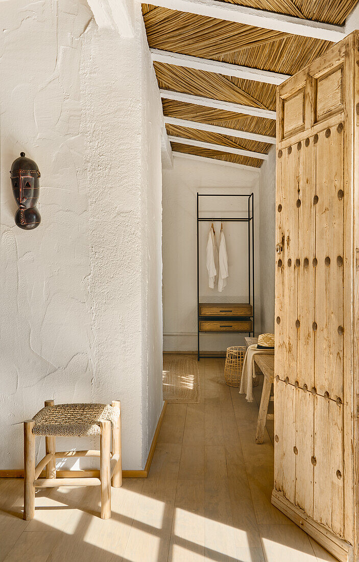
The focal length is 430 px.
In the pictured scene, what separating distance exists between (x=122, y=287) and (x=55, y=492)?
3.88 feet

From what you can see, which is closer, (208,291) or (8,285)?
(8,285)

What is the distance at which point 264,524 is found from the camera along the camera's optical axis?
2012 mm

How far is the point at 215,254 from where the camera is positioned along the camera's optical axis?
5930 millimetres

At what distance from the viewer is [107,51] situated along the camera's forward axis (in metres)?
2.47

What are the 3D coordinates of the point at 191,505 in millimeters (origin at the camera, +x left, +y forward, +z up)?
(-63, 2182, -1146)

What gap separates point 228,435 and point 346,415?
155cm

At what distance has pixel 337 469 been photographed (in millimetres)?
1786

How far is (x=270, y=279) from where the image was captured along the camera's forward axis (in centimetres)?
491

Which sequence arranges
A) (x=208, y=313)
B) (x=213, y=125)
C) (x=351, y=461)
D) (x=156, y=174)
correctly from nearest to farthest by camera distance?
(x=351, y=461), (x=156, y=174), (x=213, y=125), (x=208, y=313)

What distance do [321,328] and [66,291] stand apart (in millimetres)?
1440

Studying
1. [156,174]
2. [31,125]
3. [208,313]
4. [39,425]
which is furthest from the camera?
[208,313]

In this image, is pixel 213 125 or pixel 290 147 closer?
pixel 290 147

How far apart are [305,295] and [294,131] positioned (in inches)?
31.1

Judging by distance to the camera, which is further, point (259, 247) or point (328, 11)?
point (259, 247)

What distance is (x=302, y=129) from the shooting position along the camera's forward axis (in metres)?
2.00

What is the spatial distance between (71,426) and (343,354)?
4.28 feet

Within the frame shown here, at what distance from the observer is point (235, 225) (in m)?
5.98

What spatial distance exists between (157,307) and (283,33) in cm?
201

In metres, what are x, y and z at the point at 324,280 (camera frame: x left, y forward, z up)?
(-0.63, 1.87, 0.00)

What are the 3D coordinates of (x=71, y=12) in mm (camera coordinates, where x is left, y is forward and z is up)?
(620, 2445, 1539)

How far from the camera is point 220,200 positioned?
19.6 ft

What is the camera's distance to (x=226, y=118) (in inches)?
156
